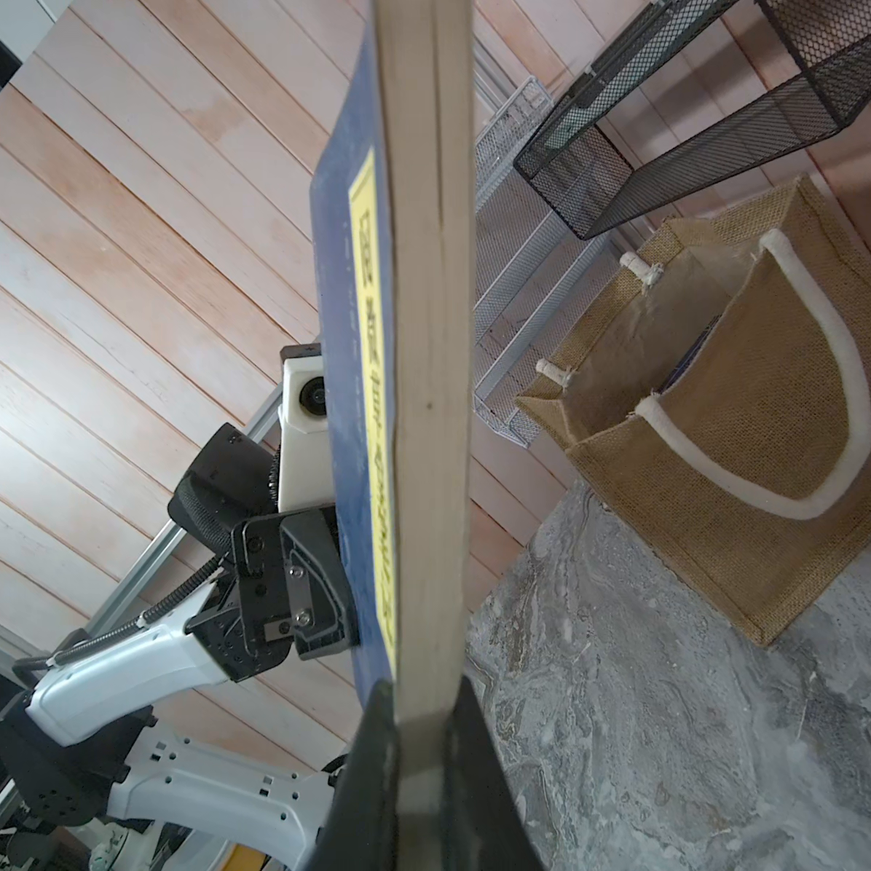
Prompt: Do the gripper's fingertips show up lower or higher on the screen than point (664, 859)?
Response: higher

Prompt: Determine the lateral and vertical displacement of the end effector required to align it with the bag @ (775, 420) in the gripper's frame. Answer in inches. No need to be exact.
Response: right by 10; down by 3

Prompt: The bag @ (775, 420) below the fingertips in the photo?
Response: no

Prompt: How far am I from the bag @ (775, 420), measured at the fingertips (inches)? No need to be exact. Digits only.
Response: 15

